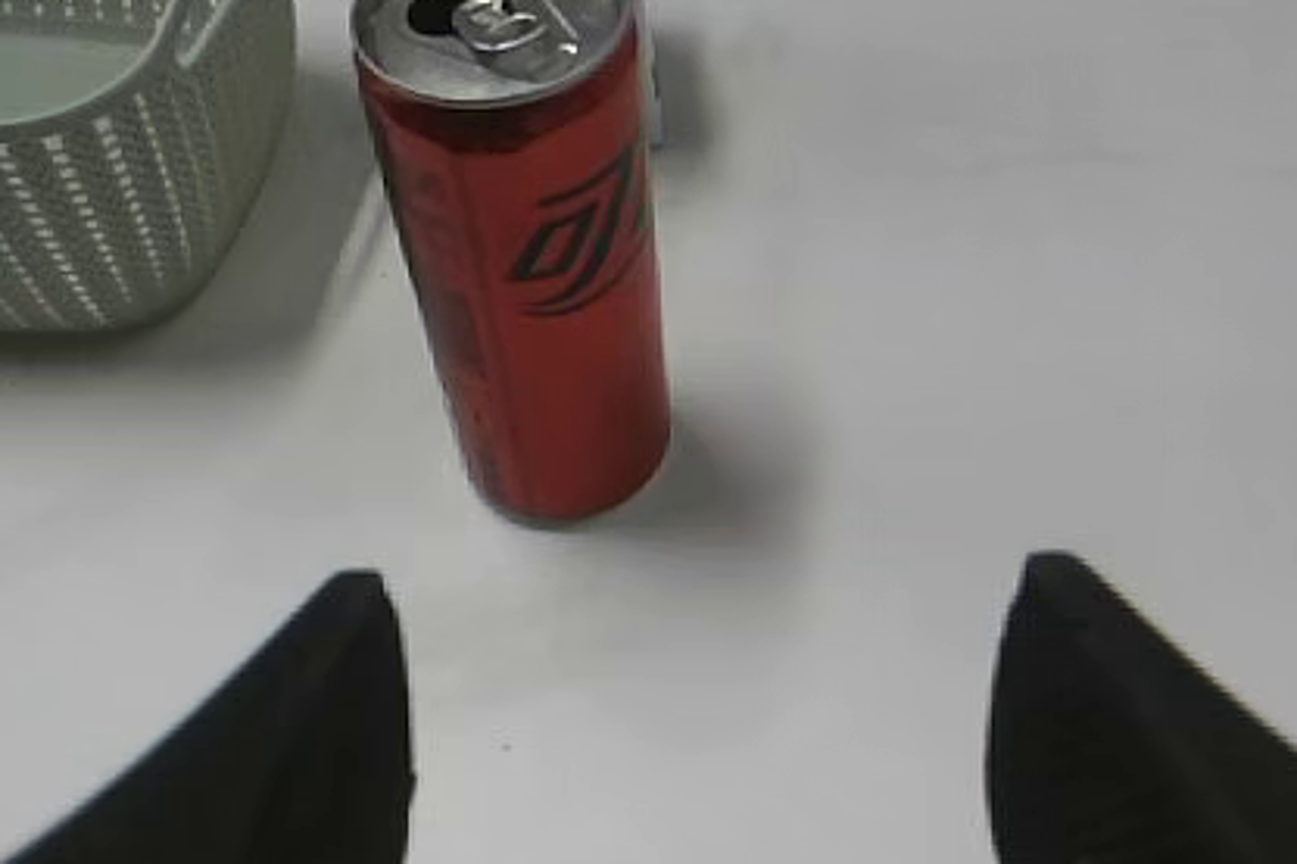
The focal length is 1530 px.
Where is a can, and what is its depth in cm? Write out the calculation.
Position in the image: (497, 35)
Edge pixels: (401, 235), (649, 210)
Size in pixels = √((649 - 401)² + (235 - 210)²) = 249 px
Actual size ≈ 5.0 cm
Depth = focal length · actual size / size in pixels = 1530 · 5.0 / 249 = 30.7 cm
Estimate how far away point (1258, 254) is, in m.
0.43
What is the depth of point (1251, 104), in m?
0.47
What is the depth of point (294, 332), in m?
0.42
